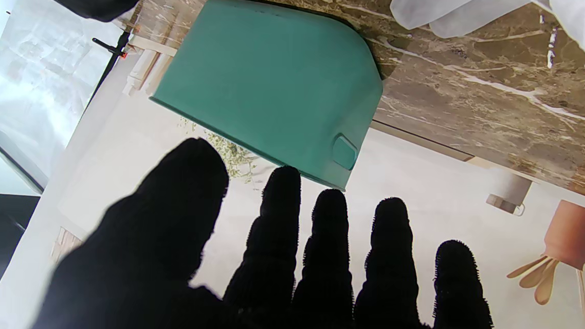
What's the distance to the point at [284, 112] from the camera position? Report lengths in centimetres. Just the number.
25.8

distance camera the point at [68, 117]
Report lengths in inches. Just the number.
67.6

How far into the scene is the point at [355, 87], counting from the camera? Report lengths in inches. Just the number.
10.9

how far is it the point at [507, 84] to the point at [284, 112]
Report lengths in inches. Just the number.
7.8

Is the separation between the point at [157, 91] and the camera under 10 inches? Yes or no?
no

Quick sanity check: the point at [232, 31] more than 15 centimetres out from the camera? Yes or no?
yes

